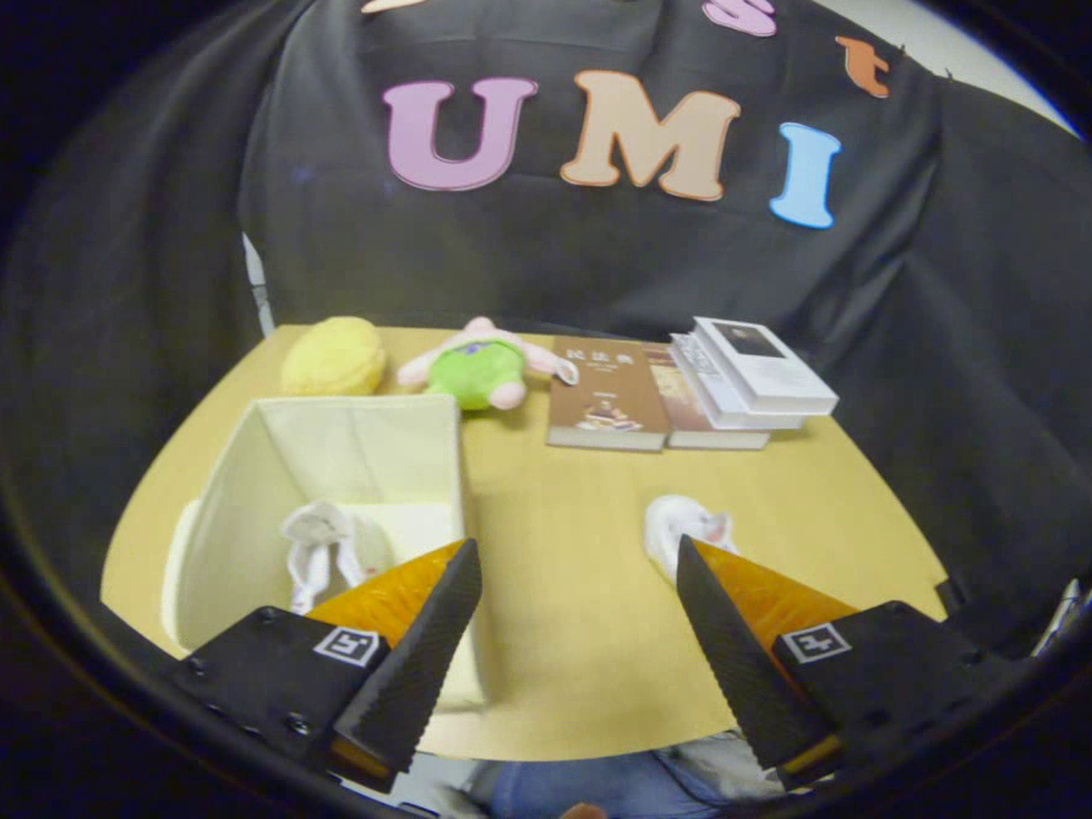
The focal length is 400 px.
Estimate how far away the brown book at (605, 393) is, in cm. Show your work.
Actual size ~ 16.3 cm
Opposite edges: (549, 390), (658, 396)
Size in pixels = sqrt((658 - 549)**2 + (396 - 390)**2) = 109 px
Depth = focal length * actual size / size in pixels = 400 * 16.3 / 109 = 59.8 cm
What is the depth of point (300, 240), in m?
0.664
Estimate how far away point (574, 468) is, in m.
0.500
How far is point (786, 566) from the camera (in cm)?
39.2
